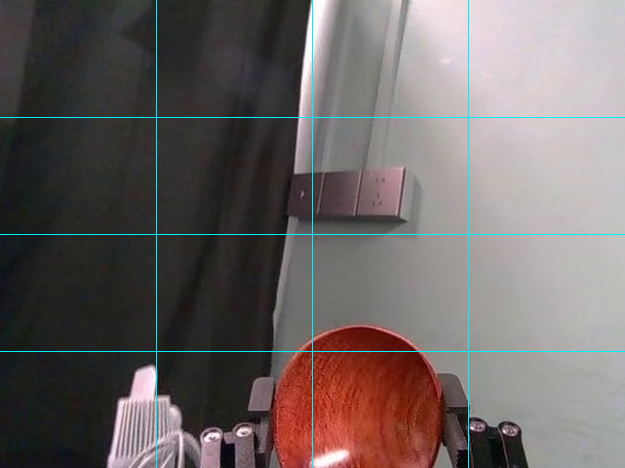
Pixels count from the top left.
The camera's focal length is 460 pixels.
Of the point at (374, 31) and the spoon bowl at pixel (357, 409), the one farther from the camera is the point at (374, 31).
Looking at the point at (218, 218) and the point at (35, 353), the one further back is the point at (218, 218).
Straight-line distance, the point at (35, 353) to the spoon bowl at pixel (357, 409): 751 millimetres.
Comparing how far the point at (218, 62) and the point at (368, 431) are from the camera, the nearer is the point at (368, 431).
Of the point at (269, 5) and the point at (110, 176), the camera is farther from the point at (269, 5).
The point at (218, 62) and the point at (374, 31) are 322 millimetres apart.
